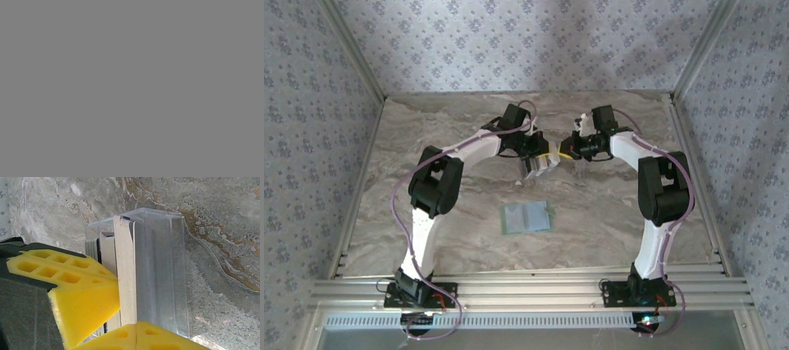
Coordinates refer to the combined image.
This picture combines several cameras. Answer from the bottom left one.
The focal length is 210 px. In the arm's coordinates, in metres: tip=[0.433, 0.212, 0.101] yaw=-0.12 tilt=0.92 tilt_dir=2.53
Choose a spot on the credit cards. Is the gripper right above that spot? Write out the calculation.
Credit cards: pixel (125, 270)
Spot straight below the gripper: (223, 297)
Offset right in the picture ≈ -0.014 m
Offset up in the picture ≈ 0.026 m
Picture right, in the arm's axes = (cos(yaw), sin(yaw)) = (cos(-0.12), sin(-0.12)) = (0.993, -0.120)
Picture up, in the arm's axes = (-sin(yaw), cos(yaw)) = (0.120, 0.993)
Move = offset right * picture right + offset up * picture up = -0.014 * (0.993, -0.120) + 0.026 * (0.120, 0.993) = (-0.011, 0.027) m
Target = tip + move = (0.433, 0.212) + (-0.011, 0.027) = (0.422, 0.239) m
Distance to move = sqrt((-0.011)^2 + 0.027^2) = 0.029 m
Lined up (within 0.02 m)? 0.029 >= 0.02, so no
